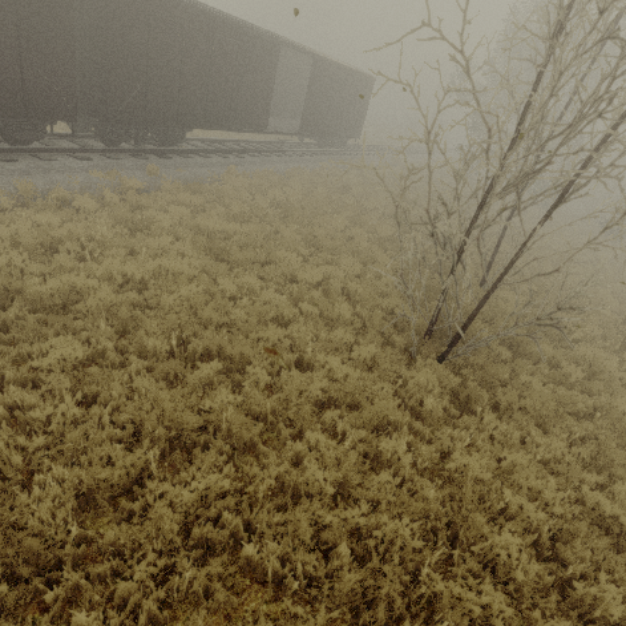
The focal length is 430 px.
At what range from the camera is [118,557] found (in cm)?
445

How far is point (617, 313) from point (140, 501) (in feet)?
51.9

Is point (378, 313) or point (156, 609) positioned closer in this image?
point (156, 609)

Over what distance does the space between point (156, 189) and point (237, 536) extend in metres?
11.7

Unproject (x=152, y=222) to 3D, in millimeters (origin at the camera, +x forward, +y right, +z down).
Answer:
(10934, -3897, -2224)

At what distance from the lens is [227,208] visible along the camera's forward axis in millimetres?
14256

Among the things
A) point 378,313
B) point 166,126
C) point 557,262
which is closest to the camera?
point 378,313

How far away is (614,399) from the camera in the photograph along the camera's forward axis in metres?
8.61

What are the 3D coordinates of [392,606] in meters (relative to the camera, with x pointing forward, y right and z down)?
(4.40, 0.85, 3.10)

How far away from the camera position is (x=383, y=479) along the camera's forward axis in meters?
5.47

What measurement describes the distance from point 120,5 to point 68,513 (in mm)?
12925

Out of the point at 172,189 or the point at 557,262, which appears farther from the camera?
the point at 557,262

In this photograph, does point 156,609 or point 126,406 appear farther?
point 126,406

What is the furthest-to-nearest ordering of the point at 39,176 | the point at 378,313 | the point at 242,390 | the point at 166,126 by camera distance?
1. the point at 166,126
2. the point at 39,176
3. the point at 378,313
4. the point at 242,390

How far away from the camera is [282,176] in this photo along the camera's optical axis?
19.2 meters

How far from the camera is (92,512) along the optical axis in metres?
4.78

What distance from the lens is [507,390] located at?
805 centimetres

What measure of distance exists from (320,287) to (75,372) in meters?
5.44

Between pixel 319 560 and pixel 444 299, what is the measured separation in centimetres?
548

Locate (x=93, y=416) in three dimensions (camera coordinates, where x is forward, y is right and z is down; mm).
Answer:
(5441, -2629, 1260)

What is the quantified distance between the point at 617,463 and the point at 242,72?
56.6 ft
